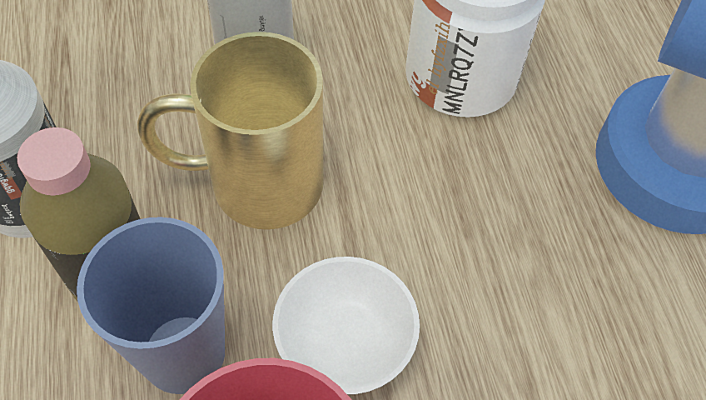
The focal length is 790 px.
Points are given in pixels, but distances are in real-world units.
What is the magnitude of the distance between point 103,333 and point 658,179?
0.333 metres

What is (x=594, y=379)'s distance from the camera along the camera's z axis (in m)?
0.450

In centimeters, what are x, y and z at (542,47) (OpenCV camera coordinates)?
(14.0, -11.3, 58.1)

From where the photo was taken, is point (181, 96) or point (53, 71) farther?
point (53, 71)

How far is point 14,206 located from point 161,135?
11.1 cm

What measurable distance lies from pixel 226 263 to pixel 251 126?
0.306ft

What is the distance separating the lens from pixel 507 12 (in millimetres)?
460

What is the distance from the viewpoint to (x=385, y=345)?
1.482ft

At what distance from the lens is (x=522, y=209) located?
50.8 cm

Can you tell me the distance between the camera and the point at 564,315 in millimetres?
470

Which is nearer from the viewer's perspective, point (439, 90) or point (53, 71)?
point (439, 90)

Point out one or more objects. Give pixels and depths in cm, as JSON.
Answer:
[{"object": "bowl", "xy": [347, 322], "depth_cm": 46.0}, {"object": "bottle", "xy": [70, 199], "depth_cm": 37.6}, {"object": "cup", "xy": [157, 300], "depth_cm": 43.6}, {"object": "mug", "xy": [252, 98], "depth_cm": 49.0}]

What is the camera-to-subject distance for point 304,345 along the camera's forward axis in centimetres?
45.0

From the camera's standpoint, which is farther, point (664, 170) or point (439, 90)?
point (439, 90)

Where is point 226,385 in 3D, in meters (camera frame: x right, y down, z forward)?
(-0.055, 0.081, 0.343)

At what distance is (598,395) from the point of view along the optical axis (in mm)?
446

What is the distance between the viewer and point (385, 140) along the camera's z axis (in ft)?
1.750

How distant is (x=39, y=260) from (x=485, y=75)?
30.0 centimetres
